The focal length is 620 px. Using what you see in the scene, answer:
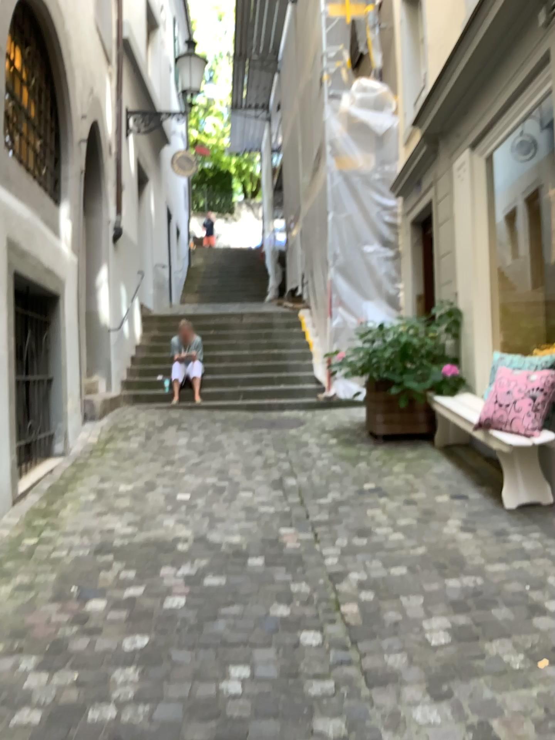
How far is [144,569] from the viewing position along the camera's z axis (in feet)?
9.95

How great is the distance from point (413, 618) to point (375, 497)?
154cm

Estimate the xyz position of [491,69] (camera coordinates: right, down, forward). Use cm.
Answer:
(146, -205, 428)

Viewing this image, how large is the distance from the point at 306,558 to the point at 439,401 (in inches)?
75.6

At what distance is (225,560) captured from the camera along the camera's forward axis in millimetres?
3135

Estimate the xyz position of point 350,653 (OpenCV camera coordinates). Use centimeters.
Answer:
(26, 106, 231)

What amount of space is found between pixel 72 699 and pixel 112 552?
1234 millimetres

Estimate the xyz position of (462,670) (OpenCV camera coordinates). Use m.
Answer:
(0.64, 1.05, 2.16)

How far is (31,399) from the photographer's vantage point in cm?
457

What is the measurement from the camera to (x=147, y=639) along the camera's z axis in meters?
2.40

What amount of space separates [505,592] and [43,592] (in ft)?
6.67

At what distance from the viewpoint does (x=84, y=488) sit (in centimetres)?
440

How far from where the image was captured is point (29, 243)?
4.35 m

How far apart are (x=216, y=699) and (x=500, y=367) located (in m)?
2.72

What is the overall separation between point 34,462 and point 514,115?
416cm

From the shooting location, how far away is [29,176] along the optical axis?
4.39 metres

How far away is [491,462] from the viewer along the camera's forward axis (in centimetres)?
439

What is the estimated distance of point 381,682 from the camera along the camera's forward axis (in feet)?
7.00

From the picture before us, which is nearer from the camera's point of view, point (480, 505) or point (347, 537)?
point (347, 537)
